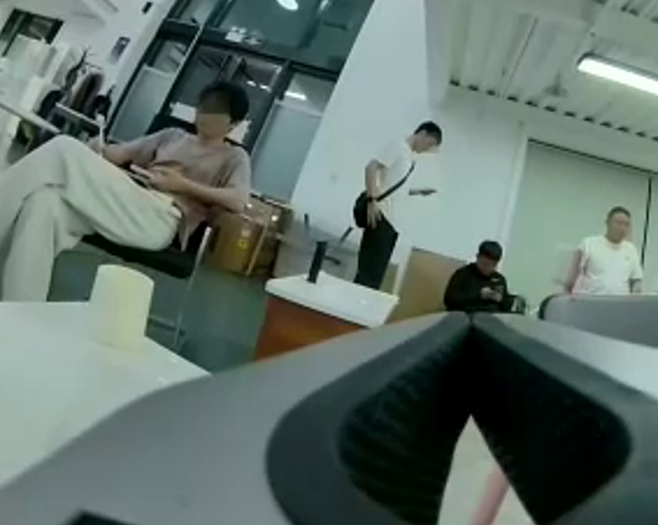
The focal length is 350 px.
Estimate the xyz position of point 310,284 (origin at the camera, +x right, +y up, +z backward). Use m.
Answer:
(-0.073, -0.087, -1.498)

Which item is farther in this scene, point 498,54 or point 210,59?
point 210,59

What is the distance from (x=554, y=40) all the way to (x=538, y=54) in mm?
270

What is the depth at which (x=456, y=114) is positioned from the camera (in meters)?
3.475

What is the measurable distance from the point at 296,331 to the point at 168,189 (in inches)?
26.16

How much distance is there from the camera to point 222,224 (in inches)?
137.62

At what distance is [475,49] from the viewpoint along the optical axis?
2541 mm

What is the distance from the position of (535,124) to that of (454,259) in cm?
180.5

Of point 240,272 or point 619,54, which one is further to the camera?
point 240,272

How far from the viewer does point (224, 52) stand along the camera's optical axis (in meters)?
4.685

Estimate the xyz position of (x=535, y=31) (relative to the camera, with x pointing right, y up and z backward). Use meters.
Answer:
(1.499, 1.717, -1.921)

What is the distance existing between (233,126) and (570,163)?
11.800 feet

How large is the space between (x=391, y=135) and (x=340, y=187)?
796mm

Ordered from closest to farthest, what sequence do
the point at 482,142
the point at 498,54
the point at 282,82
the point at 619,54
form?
the point at 619,54, the point at 498,54, the point at 482,142, the point at 282,82

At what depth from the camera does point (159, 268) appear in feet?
4.177

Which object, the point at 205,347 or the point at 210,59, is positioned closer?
the point at 205,347

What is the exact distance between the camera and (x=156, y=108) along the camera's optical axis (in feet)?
16.177

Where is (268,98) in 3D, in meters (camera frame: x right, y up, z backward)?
(-0.909, 2.082, -4.502)

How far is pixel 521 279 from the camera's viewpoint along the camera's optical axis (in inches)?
136.66

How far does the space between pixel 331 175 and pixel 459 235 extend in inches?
60.22

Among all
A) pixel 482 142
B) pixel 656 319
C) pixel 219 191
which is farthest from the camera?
pixel 482 142

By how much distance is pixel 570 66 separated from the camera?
2.152 metres

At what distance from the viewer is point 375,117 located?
3715mm
